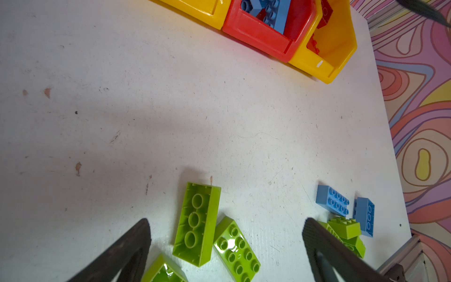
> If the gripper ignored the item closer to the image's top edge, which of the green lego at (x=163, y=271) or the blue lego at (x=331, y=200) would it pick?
The green lego
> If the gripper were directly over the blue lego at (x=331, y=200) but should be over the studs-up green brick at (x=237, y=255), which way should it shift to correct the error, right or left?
Left
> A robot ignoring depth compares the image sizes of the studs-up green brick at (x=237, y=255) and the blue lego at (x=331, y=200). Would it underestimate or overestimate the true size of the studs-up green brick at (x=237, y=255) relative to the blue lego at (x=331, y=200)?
Overestimate
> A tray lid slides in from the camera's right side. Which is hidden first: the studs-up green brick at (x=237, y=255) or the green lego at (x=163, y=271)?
The studs-up green brick
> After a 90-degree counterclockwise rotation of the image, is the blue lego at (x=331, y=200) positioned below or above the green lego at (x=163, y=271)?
Above
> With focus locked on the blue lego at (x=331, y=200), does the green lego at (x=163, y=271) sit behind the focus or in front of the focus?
In front of the focus
